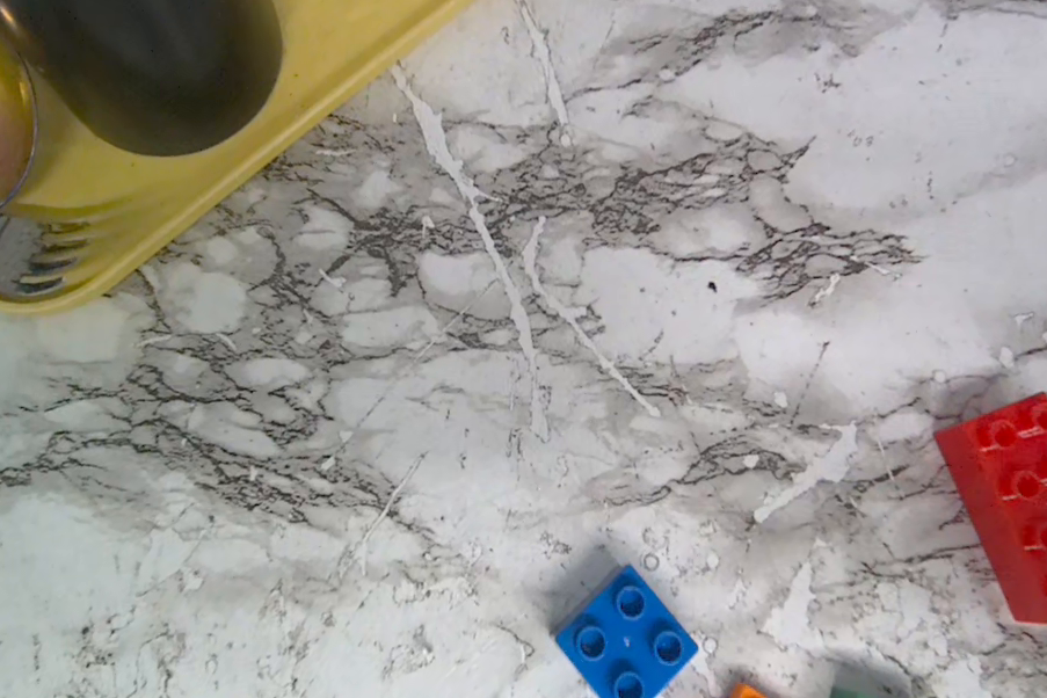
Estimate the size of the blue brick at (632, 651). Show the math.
True size ≈ 3.1 cm
Endpoints: (587, 604), (665, 686)
Size in the image = √((665 - 587)² + (686 - 604)²) = 113 px
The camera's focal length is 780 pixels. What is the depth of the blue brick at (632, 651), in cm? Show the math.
Distance = focal length · true size / size in the image = 780 · 3.1 / 113 = 21.4 cm
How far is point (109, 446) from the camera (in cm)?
24.8
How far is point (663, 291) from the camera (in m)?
0.270
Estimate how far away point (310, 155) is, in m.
0.273
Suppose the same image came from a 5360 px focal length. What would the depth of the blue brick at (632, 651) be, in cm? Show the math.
Distance = focal length · true size / size in the image = 5360 · 3.1 / 113 = 147.0 cm
